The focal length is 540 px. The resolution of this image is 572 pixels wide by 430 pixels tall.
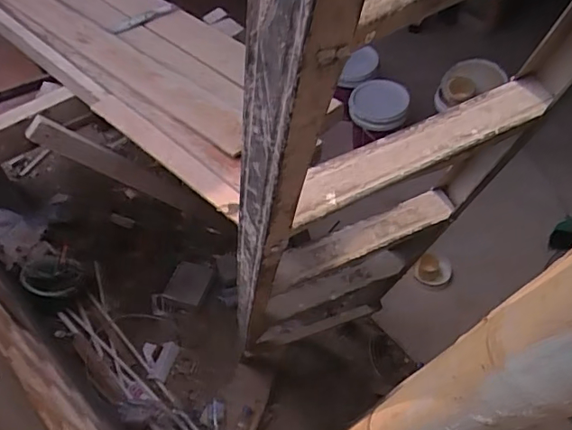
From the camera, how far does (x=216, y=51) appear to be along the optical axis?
45.28 inches

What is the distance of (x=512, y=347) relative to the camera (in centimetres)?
36.0

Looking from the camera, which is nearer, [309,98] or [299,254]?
[309,98]

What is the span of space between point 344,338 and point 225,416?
515mm

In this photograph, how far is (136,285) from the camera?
2237mm

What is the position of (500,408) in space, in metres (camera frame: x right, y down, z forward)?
(0.163, 0.147, 0.411)

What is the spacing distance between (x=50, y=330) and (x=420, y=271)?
1.513 metres

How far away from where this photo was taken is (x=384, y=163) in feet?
2.441

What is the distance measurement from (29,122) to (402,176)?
84.8 centimetres

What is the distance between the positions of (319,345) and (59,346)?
1025 millimetres

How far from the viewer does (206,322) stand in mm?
2149

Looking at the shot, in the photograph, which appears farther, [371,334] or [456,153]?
[371,334]

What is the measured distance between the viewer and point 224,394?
2.000 meters

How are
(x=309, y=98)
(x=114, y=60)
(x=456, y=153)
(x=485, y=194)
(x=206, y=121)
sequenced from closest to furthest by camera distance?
(x=309, y=98)
(x=456, y=153)
(x=206, y=121)
(x=114, y=60)
(x=485, y=194)

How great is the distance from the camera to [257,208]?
0.647m

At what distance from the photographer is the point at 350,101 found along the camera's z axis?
7.924ft

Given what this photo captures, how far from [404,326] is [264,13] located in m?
2.061

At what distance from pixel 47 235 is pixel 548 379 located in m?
2.367

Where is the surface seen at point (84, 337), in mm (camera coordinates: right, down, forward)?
(-790, 479, 2115)

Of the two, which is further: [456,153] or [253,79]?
[456,153]

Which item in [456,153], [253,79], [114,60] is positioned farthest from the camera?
[114,60]

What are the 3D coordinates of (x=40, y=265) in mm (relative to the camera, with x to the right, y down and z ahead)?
(-999, 204, 2194)

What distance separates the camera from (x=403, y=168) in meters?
0.741
